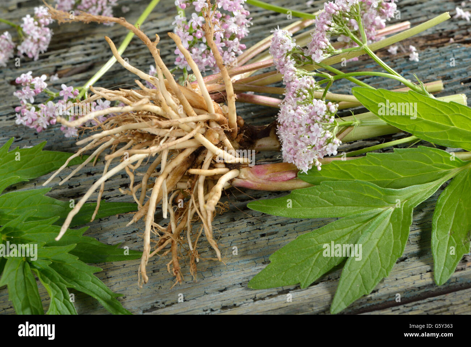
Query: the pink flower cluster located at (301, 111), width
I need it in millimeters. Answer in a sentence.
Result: I'd say 25 millimeters.
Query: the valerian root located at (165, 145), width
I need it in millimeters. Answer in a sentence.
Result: I'd say 89 millimeters.
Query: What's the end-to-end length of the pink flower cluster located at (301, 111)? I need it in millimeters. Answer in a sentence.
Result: It's about 60 millimeters long.
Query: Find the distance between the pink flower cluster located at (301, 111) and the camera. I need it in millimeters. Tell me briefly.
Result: 238 millimeters.
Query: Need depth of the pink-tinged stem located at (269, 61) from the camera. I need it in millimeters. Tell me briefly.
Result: 279 millimeters.
